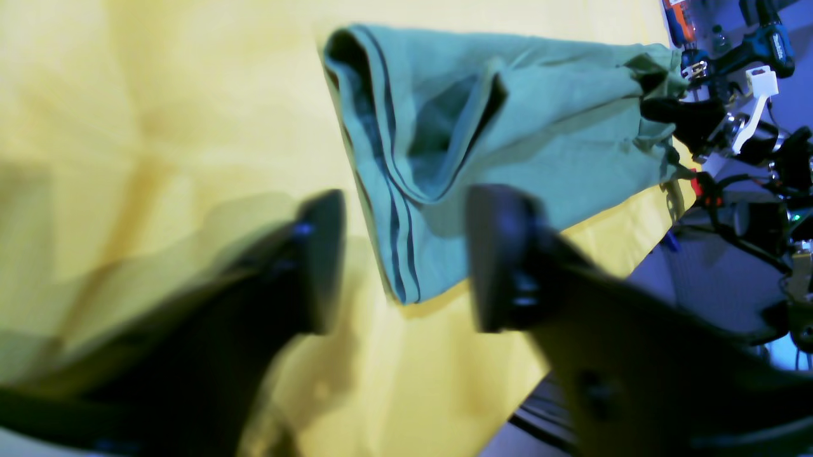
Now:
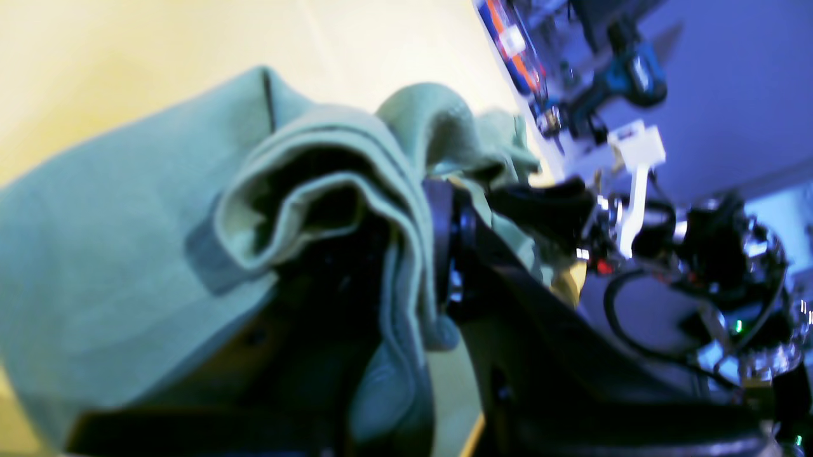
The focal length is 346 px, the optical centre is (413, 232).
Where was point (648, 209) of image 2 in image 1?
[760, 127]
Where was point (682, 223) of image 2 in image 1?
[780, 142]
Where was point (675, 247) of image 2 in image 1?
[771, 156]
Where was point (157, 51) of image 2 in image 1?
out of view
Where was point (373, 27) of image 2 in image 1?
out of view
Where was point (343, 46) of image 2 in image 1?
out of view
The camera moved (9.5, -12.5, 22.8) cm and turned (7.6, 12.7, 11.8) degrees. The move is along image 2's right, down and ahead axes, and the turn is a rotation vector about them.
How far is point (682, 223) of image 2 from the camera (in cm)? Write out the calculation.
Match in image 1: (780, 142)
Lens distortion: too large to triangulate
Depth by eye ≈ 29.5 cm
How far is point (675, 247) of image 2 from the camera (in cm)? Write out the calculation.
Match in image 1: (771, 156)
Lens distortion: small
With the camera's turn undone = (771, 156) rotated by (-7.6, -12.7, -11.8) degrees = (620, 160)
Disparity in y = 160 - 247 = -87 px
Pixels from centre = 160 - 232 = -72 px
Depth = (focal length · move down - pixels from centre · move ahead) / disparity = (346 · (-12.5) - (-72) · 22.8) / (-87) = (-4325 - (-1641.6)) / (-87) = -2683.4 / (-87) = 30.8 cm
